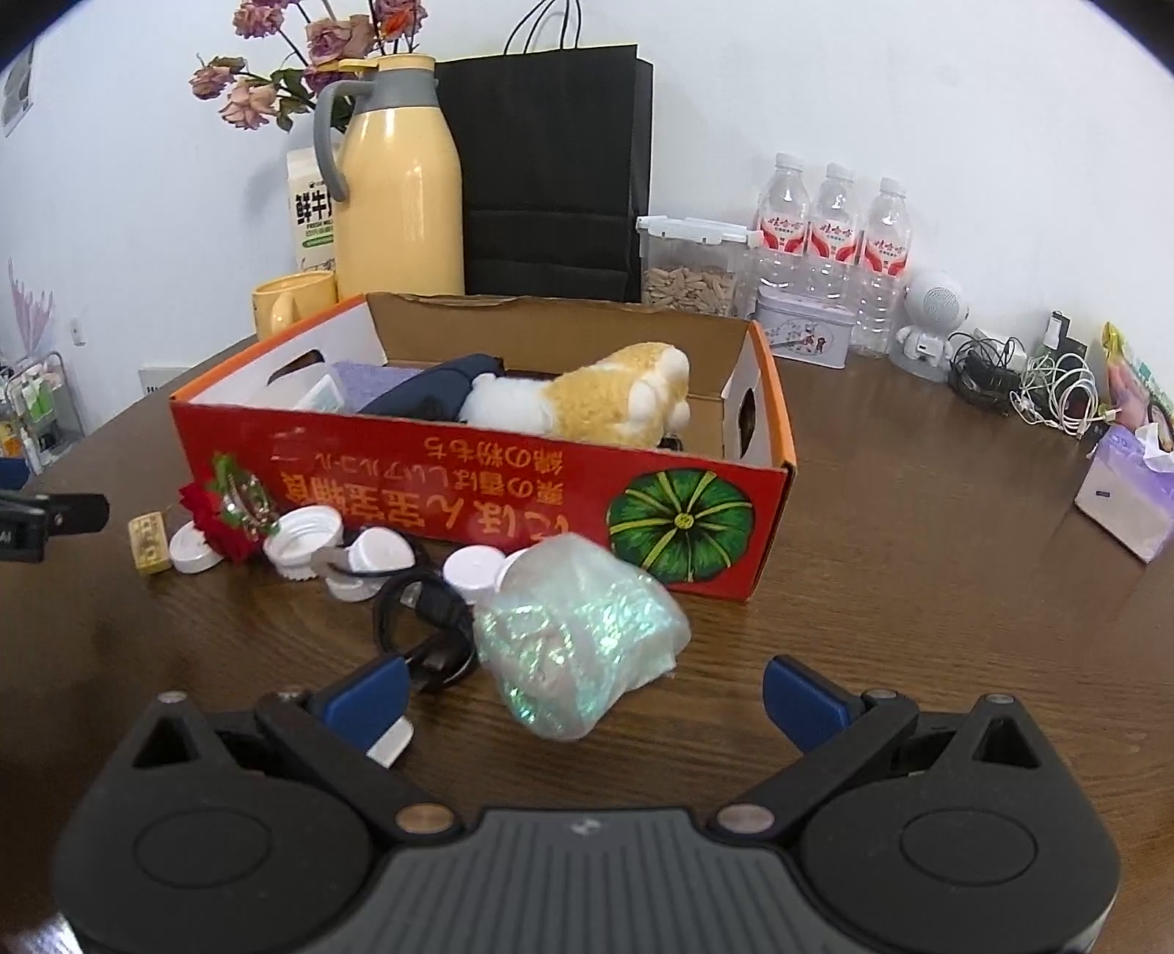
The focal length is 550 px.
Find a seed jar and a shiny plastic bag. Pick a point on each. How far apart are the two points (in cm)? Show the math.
Seed jar: pixel (689, 271), depth ~ 51.5 cm
Shiny plastic bag: pixel (573, 630), depth ~ 15.5 cm
Difference across the image ~ 31.5 cm
Depth difference = 51.5 - 15.5 = 36.0 cm
Total distance = sqrt(difference across the image**2 + depth difference**2) = sqrt(31.5**2 + 36.0**2) = 47.8 cm
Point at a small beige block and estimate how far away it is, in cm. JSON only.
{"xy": [151, 544], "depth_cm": 22.7}
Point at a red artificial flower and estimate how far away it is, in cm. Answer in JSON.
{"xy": [212, 509], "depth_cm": 21.6}
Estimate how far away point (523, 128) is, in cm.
48.3
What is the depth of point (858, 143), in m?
0.471
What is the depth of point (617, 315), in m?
0.393
